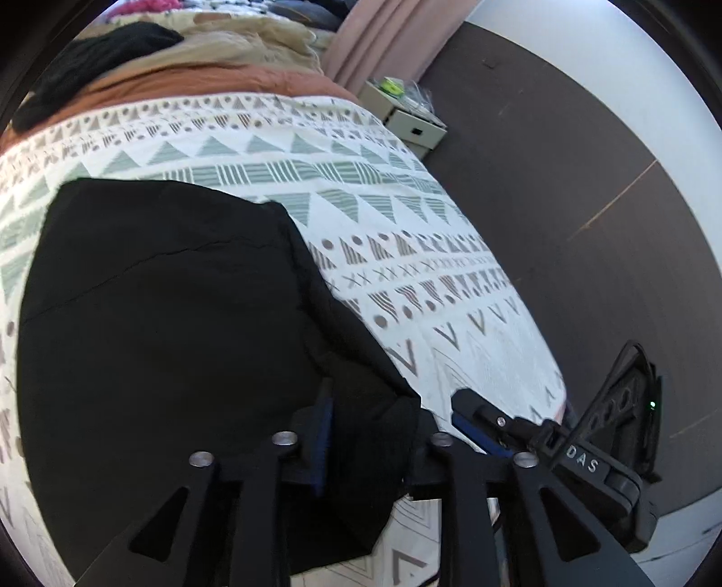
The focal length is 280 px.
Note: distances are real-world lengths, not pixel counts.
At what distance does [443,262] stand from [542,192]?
41.73 inches

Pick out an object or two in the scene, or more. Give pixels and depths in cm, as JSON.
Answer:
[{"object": "white nightstand", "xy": [406, 118], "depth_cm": 113.5}, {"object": "large black garment", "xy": [171, 316], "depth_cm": 15.5}, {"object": "patterned bedspread", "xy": [406, 252], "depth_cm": 40.1}]

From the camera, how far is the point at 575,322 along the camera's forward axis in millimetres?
1041

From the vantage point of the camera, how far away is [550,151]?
0.928 metres

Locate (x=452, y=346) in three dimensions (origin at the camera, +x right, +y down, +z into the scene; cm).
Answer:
(11.7, 4.4, 34.6)

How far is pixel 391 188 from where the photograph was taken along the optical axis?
491mm

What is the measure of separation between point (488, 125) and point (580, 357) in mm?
1291

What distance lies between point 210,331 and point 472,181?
1.525m

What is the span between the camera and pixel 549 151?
928 mm

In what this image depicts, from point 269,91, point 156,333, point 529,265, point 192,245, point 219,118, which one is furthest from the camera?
point 529,265

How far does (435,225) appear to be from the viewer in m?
0.499

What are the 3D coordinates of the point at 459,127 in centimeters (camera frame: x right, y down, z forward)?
(55.1, -105.9, 125.4)

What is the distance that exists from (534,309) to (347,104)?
122.8cm

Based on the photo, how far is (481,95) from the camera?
107.5 centimetres

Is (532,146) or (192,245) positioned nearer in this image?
(192,245)

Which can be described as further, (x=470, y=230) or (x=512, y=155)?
(x=512, y=155)

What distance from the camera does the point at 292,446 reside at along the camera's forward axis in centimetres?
7.0

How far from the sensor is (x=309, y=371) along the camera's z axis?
0.184 m
